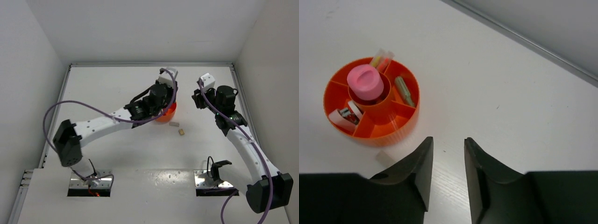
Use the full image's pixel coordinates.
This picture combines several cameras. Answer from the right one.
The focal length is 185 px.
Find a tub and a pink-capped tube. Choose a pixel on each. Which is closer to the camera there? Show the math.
Tub: pixel (394, 134), depth: about 28.8 cm
Pink-capped tube: pixel (365, 82), depth: about 24.1 cm
Compare the depths: 24.1 < 28.8
Answer: pink-capped tube
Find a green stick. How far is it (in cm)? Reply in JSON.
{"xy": [404, 91], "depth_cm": 35.0}
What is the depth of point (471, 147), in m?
0.12
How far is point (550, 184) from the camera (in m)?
0.03
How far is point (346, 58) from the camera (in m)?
0.41
